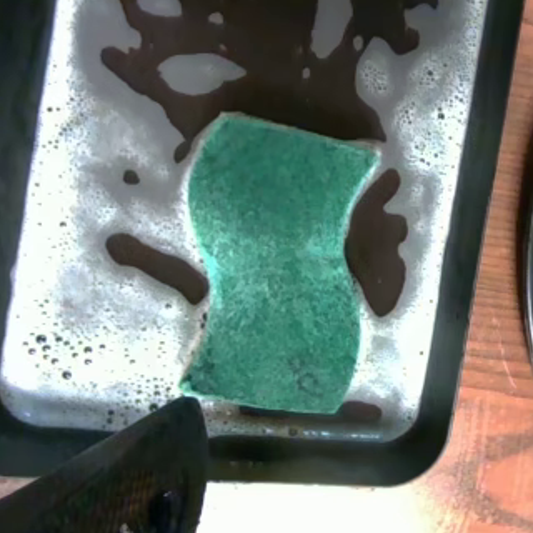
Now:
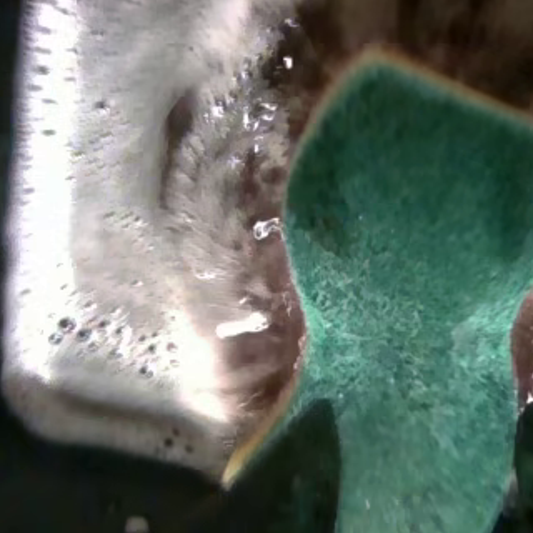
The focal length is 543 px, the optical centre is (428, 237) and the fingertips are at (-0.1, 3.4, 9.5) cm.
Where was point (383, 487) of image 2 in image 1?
[274, 357]
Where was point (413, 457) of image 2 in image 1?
[288, 333]
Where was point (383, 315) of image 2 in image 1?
[254, 251]
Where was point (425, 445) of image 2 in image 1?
[294, 324]
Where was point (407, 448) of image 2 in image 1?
[283, 329]
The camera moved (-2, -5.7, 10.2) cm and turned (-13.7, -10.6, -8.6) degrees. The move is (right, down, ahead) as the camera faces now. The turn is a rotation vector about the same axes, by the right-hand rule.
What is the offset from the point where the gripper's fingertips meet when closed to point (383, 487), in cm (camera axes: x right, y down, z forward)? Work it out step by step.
Match in image 1: (274, 357)
Lens distortion: small
With the camera's turn undone = (274, 357) rotated by (13.7, 10.6, 8.6) degrees = (374, 208)
Parallax in y = 208 - 487 = -279 px
Pixels from centre = 208 - 237 = -29 px
Depth = (focal length × move down - pixels from centre × move ahead) / parallax = (543 × (-5.7) - (-29) × 10.2) / (-279) = (-3095.1 - (-295.8)) / (-279) = -2799.3 / (-279) = 10.0 cm
Right of the camera = (x - centre x) × depth / focal length = (383 - 428) × 10.0 / 543 = -0.8 cm
Down from the camera = (y - centre y) × depth / focal length = (487 - 237) × 10.0 / 543 = 4.6 cm
Offset = (right, down, depth) - fingertips = (-0.8, 4.6, 10.0) - (-0.1, 3.4, 9.5) = (-0.7, 1.2, 0.5) cm
Is that point where the fingertips would close? maybe
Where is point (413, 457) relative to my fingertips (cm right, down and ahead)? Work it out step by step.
Match in image 1: (288, 333)
Lens distortion: small
With the camera's turn undone = (288, 333) rotated by (13.7, 10.6, 8.6) degrees = (390, 188)
Parallax in y = 188 - 457 = -269 px
Pixels from centre = 188 - 237 = -49 px
Depth = (focal length × move down - pixels from centre × move ahead) / parallax = (543 × (-5.7) - (-49) × 10.2) / (-269) = (-3095.1 - (-499.8)) / (-269) = -2595.3 / (-269) = 9.6 cm
Right of the camera = (x - centre x) × depth / focal length = (413 - 428) × 9.6 / 543 = -0.3 cm
Down from the camera = (y - centre y) × depth / focal length = (457 - 237) × 9.6 / 543 = 3.9 cm
Offset = (right, down, depth) - fingertips = (-0.3, 3.9, 9.6) - (-0.1, 3.4, 9.5) = (-0.2, 0.5, 0.1) cm
Is that point where the fingertips would close? yes
